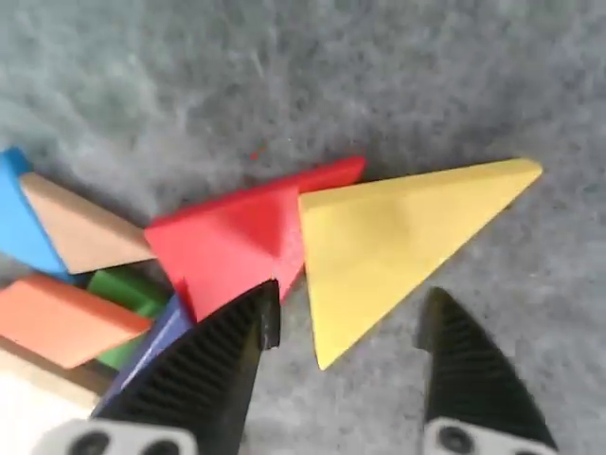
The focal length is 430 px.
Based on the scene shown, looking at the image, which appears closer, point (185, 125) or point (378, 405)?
point (185, 125)

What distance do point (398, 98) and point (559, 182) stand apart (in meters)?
0.054

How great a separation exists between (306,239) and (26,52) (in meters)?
0.098

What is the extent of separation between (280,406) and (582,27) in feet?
0.531

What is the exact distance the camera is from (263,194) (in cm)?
12.8

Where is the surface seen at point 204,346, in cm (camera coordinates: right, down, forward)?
(-2.1, 2.8, 9.7)

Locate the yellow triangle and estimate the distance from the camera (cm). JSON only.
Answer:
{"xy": [398, 227], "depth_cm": 12.4}

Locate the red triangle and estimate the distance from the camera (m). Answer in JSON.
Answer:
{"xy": [231, 243], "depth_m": 0.135}

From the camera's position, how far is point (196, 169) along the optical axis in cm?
13.6

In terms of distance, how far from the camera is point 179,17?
0.118m

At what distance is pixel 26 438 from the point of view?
7.37 inches

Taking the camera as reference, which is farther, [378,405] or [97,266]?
[378,405]

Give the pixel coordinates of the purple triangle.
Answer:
(155, 345)

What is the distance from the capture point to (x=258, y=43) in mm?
119

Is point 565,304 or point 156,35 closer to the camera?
point 156,35

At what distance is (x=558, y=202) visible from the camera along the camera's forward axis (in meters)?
0.130

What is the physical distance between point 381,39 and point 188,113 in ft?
0.192

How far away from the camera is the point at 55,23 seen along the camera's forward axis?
12.1 cm

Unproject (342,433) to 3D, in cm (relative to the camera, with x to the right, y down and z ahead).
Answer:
(1.8, 8.7, 17.9)

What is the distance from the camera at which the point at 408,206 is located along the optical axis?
120 mm
